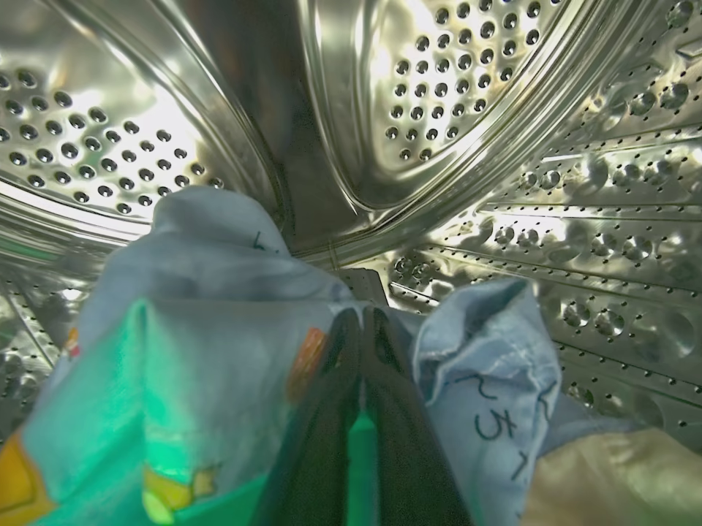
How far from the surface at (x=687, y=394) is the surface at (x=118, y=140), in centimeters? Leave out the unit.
36.7

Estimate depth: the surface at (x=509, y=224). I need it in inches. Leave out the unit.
10.5

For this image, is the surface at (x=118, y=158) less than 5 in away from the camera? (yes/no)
no

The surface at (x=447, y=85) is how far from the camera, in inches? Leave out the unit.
10.0

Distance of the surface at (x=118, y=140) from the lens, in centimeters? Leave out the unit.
25.1

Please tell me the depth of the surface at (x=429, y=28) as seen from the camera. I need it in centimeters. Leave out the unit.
22.6

